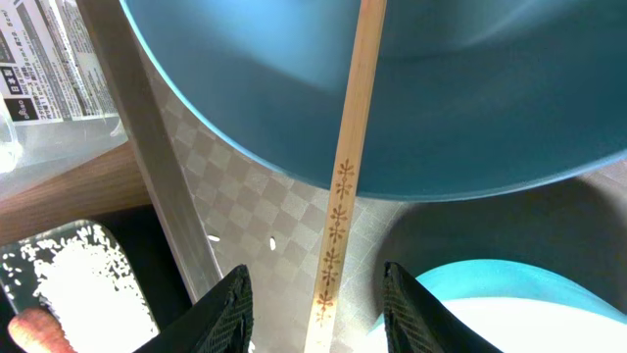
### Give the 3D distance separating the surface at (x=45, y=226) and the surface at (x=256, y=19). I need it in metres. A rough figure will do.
0.25 m

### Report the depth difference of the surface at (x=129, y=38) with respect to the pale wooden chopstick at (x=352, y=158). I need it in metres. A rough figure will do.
0.08 m

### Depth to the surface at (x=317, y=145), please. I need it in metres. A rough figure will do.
0.11 m

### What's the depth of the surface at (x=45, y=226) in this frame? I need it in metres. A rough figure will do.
0.25 m

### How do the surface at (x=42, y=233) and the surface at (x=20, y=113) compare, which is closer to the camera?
the surface at (x=20, y=113)

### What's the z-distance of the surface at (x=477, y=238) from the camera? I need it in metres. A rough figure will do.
0.14 m

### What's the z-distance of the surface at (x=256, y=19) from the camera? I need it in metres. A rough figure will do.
0.13 m

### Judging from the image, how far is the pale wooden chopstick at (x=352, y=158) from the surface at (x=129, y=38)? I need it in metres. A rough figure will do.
0.15 m

